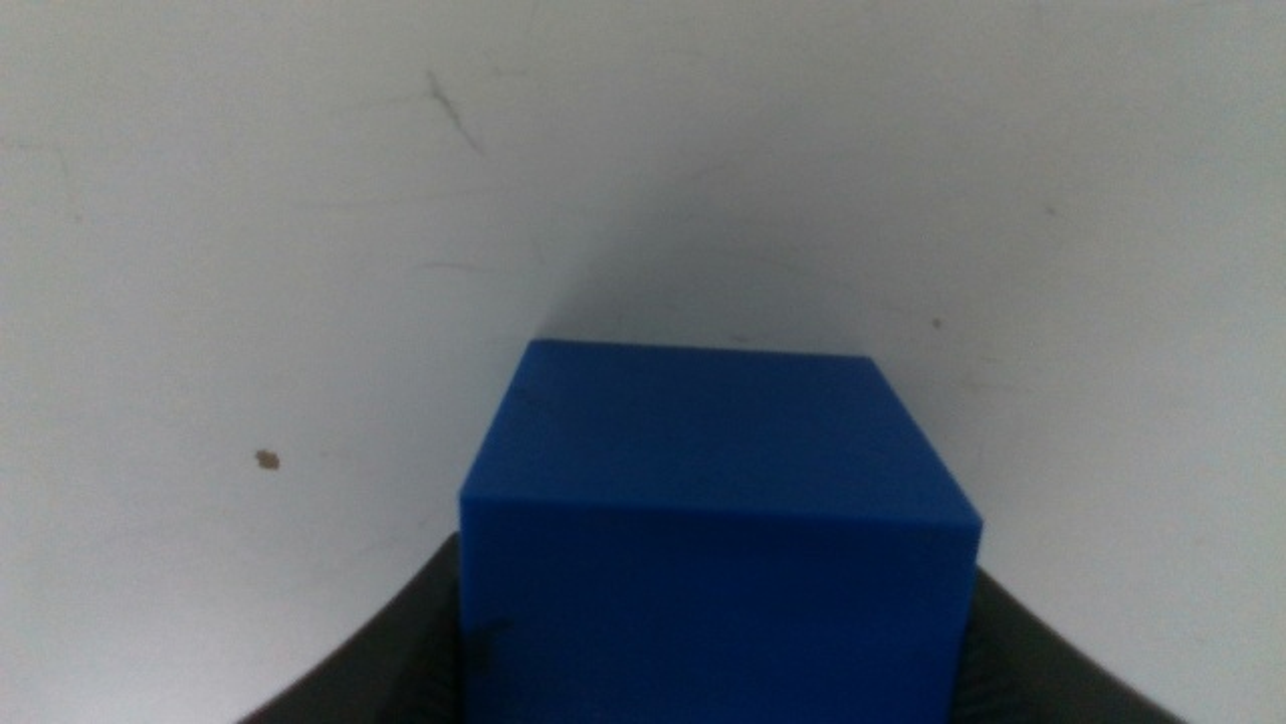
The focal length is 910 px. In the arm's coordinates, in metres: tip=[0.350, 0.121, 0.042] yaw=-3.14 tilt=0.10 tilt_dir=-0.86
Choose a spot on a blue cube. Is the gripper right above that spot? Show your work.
Blue cube: at (720, 523)
Going straight down, the gripper lands at: (694, 602)
Offset right in the picture ≈ 0.002 m
Offset up in the picture ≈ 0.021 m
Picture right, in the arm's axes = (cos(yaw), sin(yaw)) = (cos(-3.14), sin(-3.14)) = (-1.000, -0.002)
Picture up, in the arm's axes = (-sin(yaw), cos(yaw)) = (0.002, -1.000)
Move = offset right * picture right + offset up * picture up = 0.002 * (-1.000, -0.002) + 0.021 * (0.002, -1.000) = (-0.002, -0.021) m
Goal = tip + move = (0.350, 0.121) + (-0.002, -0.021) = (0.348, 0.100) m
Length of the move = sqrt((-0.002)^2 + (-0.021)^2) = 0.021 m
Lined up (within 0.02 m)? 0.021 >= 0.02, so no
